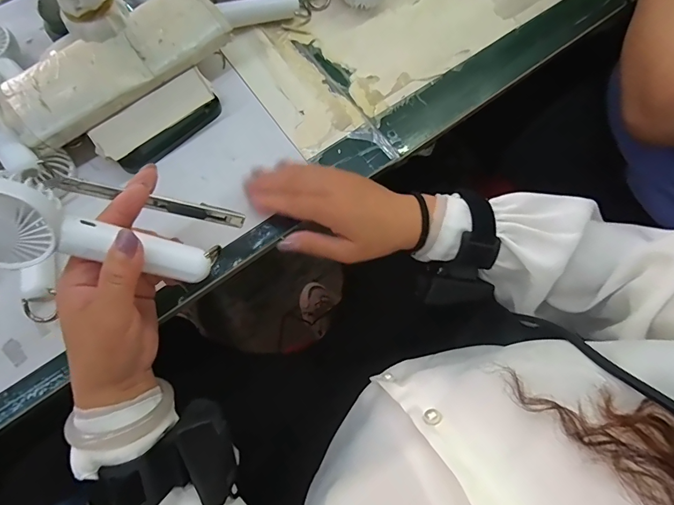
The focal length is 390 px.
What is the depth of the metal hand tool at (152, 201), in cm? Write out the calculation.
Edge pixels: (46, 179), (244, 221)
Physical span parallel to the image plane ≈ 14.7 cm
Apparent span = √((244 − 46)² + (221 − 179)²) = 202 px
Depth = focal length × physical span / apparent span = 390 × 14.7 / 202 = 28.4 cm
